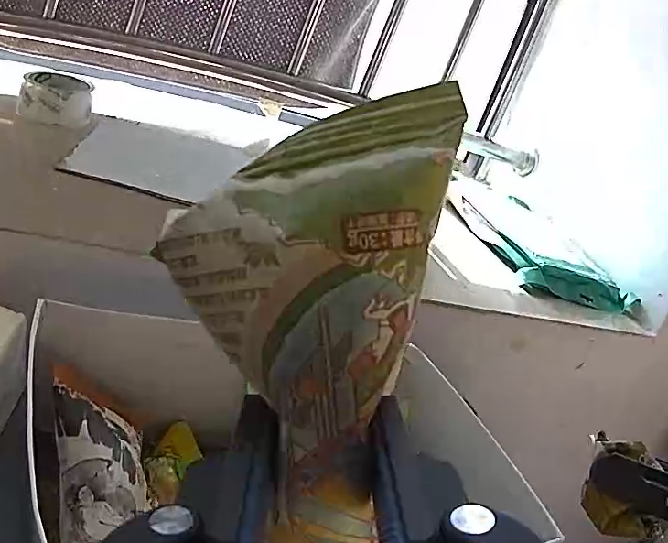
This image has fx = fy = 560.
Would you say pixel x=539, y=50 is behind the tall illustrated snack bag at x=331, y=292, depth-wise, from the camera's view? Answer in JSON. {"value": true}
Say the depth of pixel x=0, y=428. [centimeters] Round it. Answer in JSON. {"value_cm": 34}
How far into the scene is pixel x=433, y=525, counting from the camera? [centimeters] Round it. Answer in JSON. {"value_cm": 8}
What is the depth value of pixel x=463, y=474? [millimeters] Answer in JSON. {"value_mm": 382}
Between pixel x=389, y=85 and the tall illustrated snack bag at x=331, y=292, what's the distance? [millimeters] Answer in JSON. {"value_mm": 856}
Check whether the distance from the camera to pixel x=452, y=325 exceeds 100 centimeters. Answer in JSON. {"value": false}
